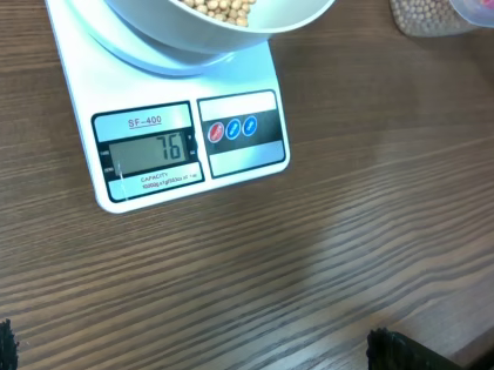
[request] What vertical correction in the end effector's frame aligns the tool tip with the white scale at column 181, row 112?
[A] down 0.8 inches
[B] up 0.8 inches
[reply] [B] up 0.8 inches
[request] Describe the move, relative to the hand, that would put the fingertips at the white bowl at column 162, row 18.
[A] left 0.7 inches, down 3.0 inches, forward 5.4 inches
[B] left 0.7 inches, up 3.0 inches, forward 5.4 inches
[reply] [B] left 0.7 inches, up 3.0 inches, forward 5.4 inches
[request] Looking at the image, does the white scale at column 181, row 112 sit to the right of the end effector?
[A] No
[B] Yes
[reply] [A] No
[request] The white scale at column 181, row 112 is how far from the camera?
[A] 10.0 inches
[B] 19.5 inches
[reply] [A] 10.0 inches
